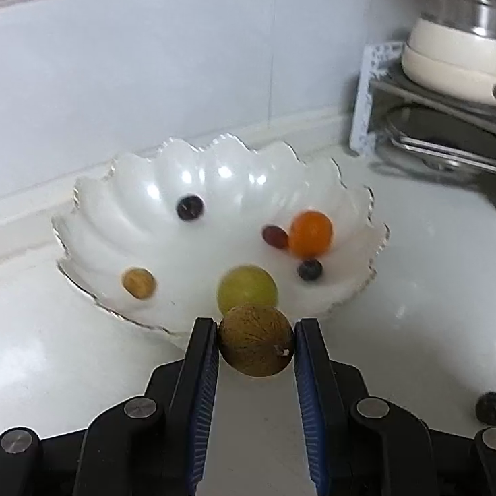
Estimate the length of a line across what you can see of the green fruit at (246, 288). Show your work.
Actual span ≈ 4.6 cm
Edges: (216, 294), (275, 283)
Span in pixels = √((275 - 216)² + (294 - 283)²) = 60 px
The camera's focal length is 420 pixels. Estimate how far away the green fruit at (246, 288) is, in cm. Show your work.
Distance from the camera = focal length × actual span / span in pixels = 420 × 4.6 / 60 = 32.2 cm
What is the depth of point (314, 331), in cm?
11.3
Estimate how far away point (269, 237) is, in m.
0.410
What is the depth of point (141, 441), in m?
0.071
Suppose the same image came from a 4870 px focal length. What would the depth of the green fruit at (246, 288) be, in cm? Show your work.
Distance from the camera = focal length × actual span / span in pixels = 4870 × 4.6 / 60 = 373.4 cm
